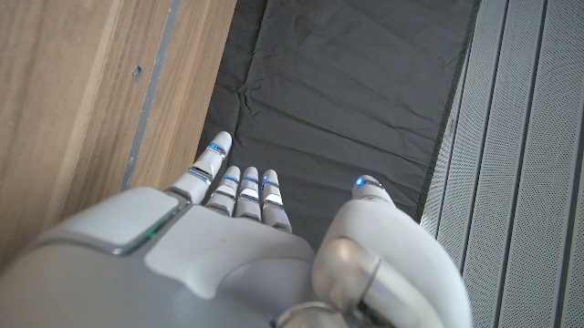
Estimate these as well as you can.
Guess how far the spot at (x=310, y=27) is from the lens.
Answer:
About 0.663 metres.
How far does the spot at (x=474, y=156) lie from the point of view of this shot?
Answer:
About 1.325 metres.
Estimate the true distance between the spot at (x=358, y=284) and the spot at (x=342, y=90).
Answer:
About 0.730 metres.
How far does the spot at (x=506, y=282) lie from the point of view of this shot?
Answer:
About 1.031 metres.
More than 0.1 metres between the camera and the spot at (x=171, y=25)? Answer yes or no.
Answer:
Yes.
Give the depth of the spot at (x=342, y=90) relative to the camera.
Answer:
About 0.702 metres.
